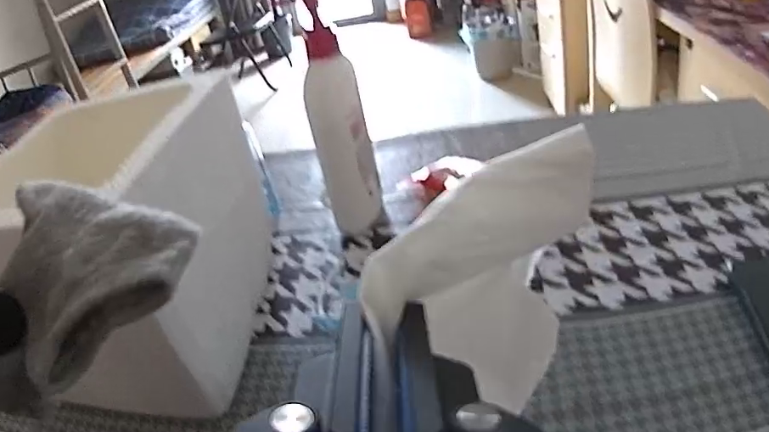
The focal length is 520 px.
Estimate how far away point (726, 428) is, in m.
0.216
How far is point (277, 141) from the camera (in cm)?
241.5
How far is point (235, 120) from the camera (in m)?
0.356
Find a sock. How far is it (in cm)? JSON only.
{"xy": [92, 278], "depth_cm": 12.3}
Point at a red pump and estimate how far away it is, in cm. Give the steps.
Position in the image: (340, 134)
Endpoints: (309, 121), (362, 108)
Span in pixels = √((362 - 309)² + (121 - 108)²) = 55 px
Real span ≈ 4.1 cm
Distance = focal length · real span / span in pixels = 520 · 4.1 / 55 = 38.8 cm
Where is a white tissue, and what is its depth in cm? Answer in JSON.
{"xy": [465, 258], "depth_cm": 11.6}
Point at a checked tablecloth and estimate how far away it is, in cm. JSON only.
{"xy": [721, 242], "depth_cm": 33.7}
